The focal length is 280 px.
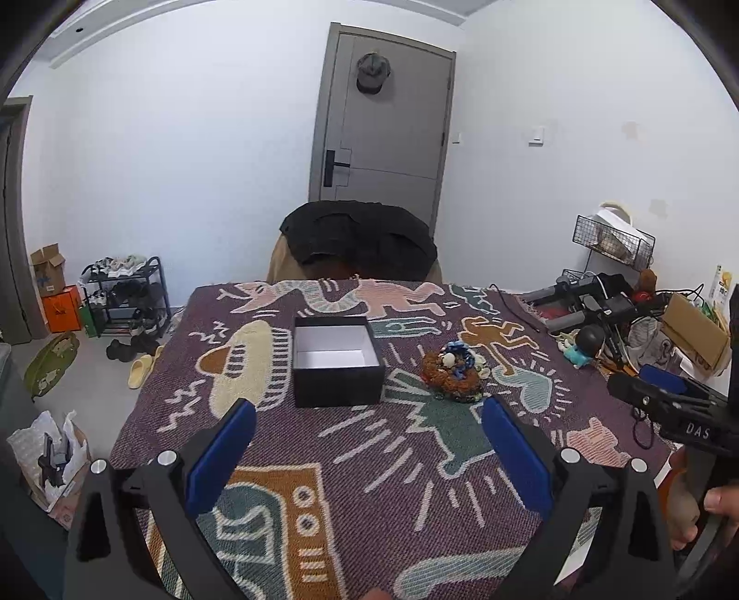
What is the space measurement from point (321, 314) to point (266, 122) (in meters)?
1.50

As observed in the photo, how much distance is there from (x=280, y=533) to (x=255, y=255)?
1.77 m

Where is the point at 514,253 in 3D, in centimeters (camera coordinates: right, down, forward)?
(69.8, -30.3, 121.5)

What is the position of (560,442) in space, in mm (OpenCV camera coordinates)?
(248, 165, 281)

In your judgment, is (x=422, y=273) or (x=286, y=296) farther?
(x=422, y=273)

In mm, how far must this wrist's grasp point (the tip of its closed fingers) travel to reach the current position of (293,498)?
171

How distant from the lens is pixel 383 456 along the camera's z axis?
0.892 ft

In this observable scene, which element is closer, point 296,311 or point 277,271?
point 296,311

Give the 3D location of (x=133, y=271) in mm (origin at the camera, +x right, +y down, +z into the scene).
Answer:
(-1478, -279, 1301)

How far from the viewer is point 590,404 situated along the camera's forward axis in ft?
1.14

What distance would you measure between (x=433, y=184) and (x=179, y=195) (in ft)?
5.56

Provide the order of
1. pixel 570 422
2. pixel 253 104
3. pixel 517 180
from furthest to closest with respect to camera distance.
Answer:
pixel 253 104, pixel 517 180, pixel 570 422

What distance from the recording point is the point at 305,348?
0.41 metres

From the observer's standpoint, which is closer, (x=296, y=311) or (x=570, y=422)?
(x=570, y=422)

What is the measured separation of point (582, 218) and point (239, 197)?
174.7 cm

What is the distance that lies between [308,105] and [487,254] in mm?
1375

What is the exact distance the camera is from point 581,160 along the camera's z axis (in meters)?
0.74

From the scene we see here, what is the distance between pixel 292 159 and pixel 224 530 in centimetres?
177.3

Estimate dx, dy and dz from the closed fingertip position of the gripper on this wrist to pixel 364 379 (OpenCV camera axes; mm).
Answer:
(-5, 37, 185)

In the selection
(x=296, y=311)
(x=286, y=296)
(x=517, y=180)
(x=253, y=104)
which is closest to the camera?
(x=296, y=311)

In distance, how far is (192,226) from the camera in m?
1.49

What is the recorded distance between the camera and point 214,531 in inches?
6.40

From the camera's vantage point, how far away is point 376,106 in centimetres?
143.2

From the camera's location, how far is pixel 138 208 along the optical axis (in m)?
1.29

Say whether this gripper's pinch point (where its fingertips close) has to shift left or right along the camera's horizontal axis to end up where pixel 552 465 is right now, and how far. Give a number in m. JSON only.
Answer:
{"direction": "right", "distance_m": 0.056}

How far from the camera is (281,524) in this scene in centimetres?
18.7

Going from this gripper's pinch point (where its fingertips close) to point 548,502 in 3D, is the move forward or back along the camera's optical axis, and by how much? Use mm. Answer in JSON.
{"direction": "back", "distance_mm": 76}
